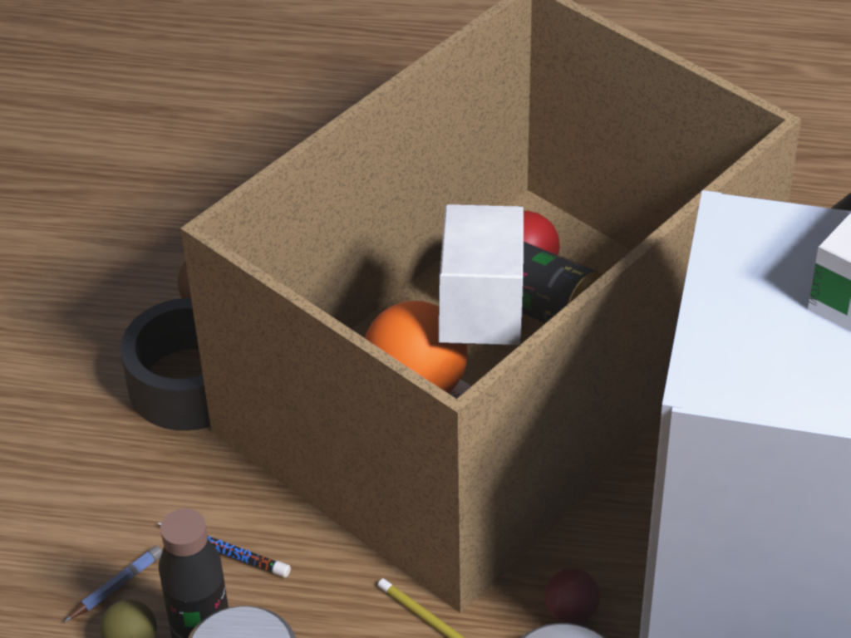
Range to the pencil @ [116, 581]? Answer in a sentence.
From the lens, the pencil @ [116, 581] is about 1.45 m away.
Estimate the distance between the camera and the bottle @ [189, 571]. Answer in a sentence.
The distance between the lens and the bottle @ [189, 571] is 1.33 m.
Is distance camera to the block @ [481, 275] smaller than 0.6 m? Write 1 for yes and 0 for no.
0
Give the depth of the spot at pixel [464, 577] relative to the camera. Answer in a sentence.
The spot at pixel [464, 577] lies at roughly 1.41 m from the camera.
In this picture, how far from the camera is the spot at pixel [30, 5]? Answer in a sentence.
The range from the camera to the spot at pixel [30, 5] is 1.94 m.
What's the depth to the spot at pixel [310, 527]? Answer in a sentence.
The spot at pixel [310, 527] sits 1.49 m from the camera.
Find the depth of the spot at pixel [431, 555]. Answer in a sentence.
Along the camera's viewing axis, the spot at pixel [431, 555] is 1.41 m out.
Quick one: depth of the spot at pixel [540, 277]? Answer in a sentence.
The spot at pixel [540, 277] is at a depth of 1.54 m.
